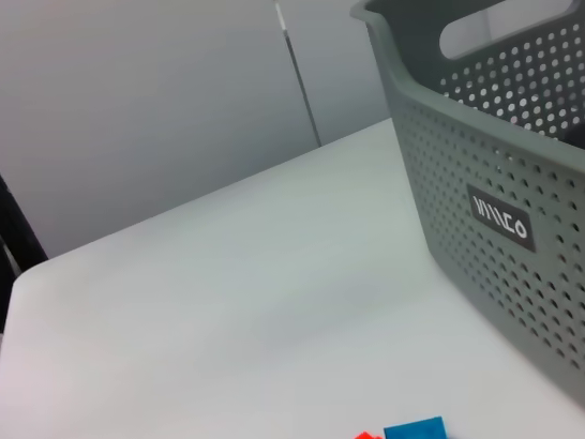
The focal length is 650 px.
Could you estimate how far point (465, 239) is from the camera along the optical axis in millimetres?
372

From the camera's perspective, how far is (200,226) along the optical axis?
0.65m

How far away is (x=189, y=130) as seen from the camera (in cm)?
81.1

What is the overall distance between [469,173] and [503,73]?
18.4cm

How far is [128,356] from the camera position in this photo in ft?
1.63

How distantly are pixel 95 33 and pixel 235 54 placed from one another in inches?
6.26

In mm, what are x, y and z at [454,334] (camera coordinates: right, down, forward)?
(101, 71, 403)

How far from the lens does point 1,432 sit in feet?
1.52

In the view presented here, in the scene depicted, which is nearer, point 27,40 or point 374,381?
point 374,381

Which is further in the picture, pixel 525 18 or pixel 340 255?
pixel 525 18

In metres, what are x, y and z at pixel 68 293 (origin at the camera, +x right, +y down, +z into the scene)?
(-0.211, 0.070, 0.617)

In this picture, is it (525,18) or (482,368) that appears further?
(525,18)

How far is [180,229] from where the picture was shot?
661 millimetres

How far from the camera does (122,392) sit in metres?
0.46

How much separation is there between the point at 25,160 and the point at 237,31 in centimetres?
30.1

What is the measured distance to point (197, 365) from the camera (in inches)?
18.06

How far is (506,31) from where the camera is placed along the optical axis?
767 mm

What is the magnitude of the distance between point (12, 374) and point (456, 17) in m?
0.43

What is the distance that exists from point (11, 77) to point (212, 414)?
1.725 feet

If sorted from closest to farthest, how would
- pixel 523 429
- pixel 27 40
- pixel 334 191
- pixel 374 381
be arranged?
1. pixel 523 429
2. pixel 374 381
3. pixel 334 191
4. pixel 27 40

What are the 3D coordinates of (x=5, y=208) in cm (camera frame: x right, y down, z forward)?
(-44.3, -1.7, 101.9)

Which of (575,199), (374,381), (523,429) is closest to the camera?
(575,199)

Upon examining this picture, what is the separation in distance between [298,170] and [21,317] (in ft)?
1.00
